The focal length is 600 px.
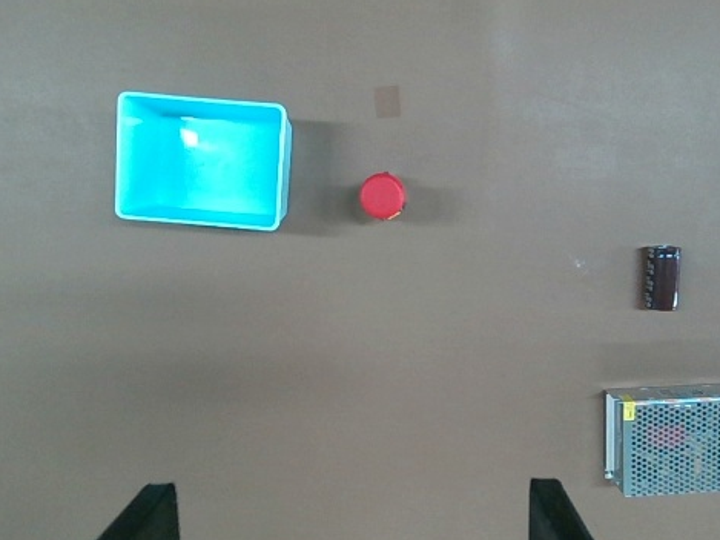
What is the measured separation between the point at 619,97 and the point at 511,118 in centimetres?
10.6

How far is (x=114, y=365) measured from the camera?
2.038ft

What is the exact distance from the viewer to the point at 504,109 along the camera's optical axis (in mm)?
567

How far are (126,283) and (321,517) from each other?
316mm

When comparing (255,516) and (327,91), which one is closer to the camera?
(327,91)

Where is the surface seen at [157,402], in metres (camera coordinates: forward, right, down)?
(0.624, -0.208, 0.137)

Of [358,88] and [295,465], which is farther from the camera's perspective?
[295,465]

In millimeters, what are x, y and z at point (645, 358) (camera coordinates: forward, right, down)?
(589, 291, 90)

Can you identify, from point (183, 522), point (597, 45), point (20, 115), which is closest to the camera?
point (597, 45)

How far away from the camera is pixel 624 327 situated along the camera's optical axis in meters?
0.586

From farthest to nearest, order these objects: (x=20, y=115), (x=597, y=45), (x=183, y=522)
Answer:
(x=183, y=522) → (x=20, y=115) → (x=597, y=45)

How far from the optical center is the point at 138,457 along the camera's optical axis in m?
0.632

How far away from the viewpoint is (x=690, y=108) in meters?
0.556

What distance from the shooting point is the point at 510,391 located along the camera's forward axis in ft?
1.972

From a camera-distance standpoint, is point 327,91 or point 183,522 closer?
point 327,91

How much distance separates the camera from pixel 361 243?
591 millimetres

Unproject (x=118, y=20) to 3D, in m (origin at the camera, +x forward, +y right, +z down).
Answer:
(0.578, -0.229, -0.238)

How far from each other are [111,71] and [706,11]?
0.573 m

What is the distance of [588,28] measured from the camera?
1.813ft

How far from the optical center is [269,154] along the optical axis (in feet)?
1.917

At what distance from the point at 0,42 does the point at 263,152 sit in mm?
271

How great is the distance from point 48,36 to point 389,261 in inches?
15.44

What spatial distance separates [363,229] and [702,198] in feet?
1.104
